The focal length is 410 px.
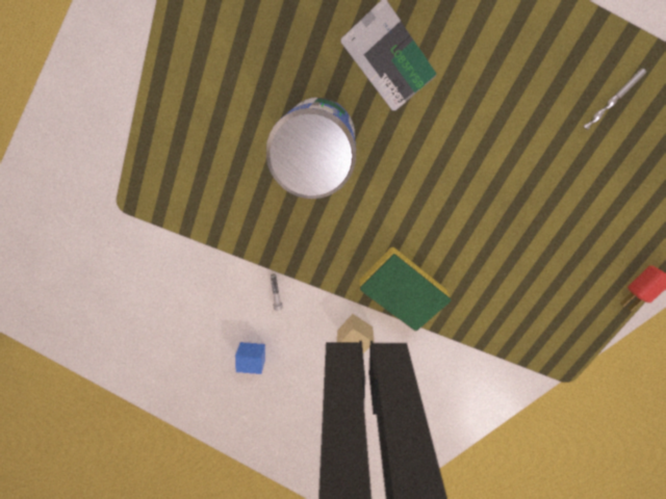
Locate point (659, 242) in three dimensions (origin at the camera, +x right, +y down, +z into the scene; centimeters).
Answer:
(37.5, -0.8, 46.7)

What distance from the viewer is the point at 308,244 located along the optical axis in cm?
48.4

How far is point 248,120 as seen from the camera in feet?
1.40

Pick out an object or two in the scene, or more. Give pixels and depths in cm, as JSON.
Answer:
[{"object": "plug", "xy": [646, 287], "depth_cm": 46.7}, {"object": "can", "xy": [312, 149], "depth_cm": 32.7}, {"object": "bolt", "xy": [276, 293], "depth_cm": 50.3}, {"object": "card", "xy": [388, 55], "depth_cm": 39.5}, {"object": "block", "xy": [356, 332], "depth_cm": 49.5}, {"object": "sponge", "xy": [404, 289], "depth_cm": 47.7}]

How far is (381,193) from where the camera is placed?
1.491ft

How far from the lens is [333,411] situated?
110mm

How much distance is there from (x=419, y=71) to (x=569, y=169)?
195 mm

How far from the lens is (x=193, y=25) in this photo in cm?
39.1

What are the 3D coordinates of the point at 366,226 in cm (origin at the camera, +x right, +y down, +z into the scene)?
(3.9, -2.7, 47.1)

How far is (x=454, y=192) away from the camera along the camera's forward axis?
451 millimetres

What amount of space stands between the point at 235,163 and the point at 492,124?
27.5cm

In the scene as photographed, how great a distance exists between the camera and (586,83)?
400mm

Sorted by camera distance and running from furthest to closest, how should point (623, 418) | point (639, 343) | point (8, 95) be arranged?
point (623, 418)
point (639, 343)
point (8, 95)

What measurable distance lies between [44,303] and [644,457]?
2.28m

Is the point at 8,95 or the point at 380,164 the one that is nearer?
the point at 380,164

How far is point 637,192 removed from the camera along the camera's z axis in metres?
0.44

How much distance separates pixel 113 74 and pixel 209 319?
0.30 m

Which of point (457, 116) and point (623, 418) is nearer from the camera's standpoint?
point (457, 116)
